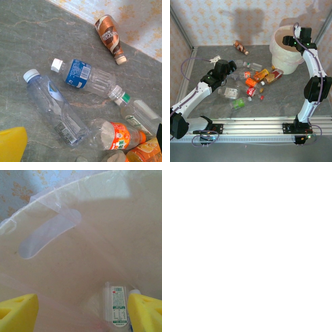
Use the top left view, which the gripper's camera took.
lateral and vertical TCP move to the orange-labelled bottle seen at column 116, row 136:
Right 53 millimeters / down 153 millimeters
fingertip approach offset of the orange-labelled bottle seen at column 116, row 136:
130 millimeters
